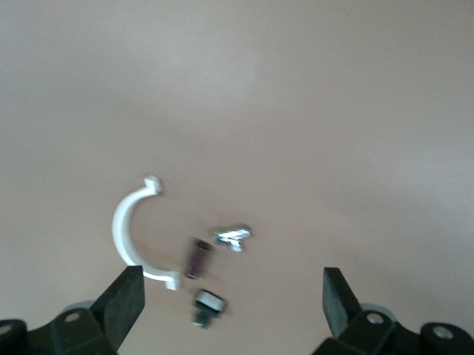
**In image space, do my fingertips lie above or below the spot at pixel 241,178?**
In the photo, the fingertips are below the spot at pixel 241,178.

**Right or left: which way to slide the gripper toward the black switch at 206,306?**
Hmm, left.

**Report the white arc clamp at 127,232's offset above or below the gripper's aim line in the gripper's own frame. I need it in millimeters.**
Move 87 mm down.

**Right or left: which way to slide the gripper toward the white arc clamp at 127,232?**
Hmm, left.

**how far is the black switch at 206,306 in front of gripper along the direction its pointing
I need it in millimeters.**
334 mm from the fingertips.

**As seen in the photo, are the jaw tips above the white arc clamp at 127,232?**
No.

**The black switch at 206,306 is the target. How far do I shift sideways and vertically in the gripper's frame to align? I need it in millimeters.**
Go 67 mm left and 200 mm down.

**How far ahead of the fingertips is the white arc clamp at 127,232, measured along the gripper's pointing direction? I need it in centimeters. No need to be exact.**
38 cm from the fingertips.

